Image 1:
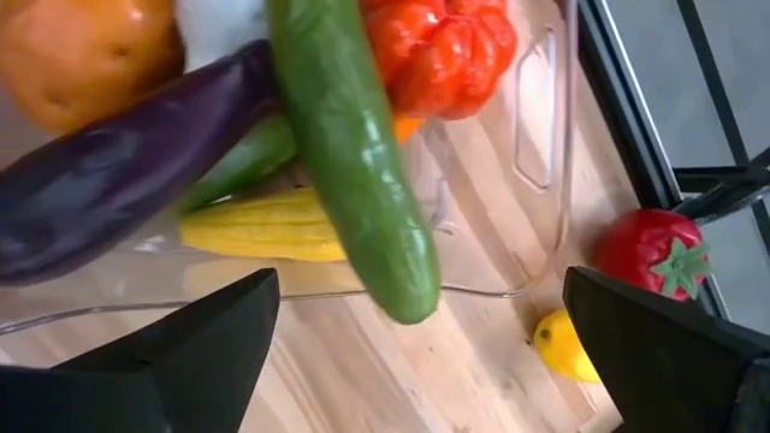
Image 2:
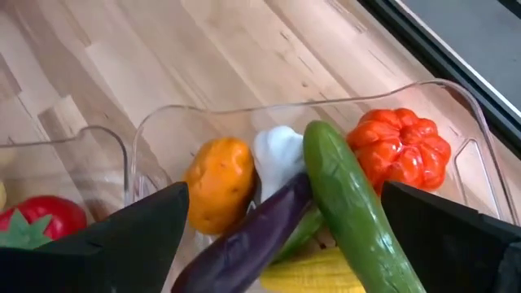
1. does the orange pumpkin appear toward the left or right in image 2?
right
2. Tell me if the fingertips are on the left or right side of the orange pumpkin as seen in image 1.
right
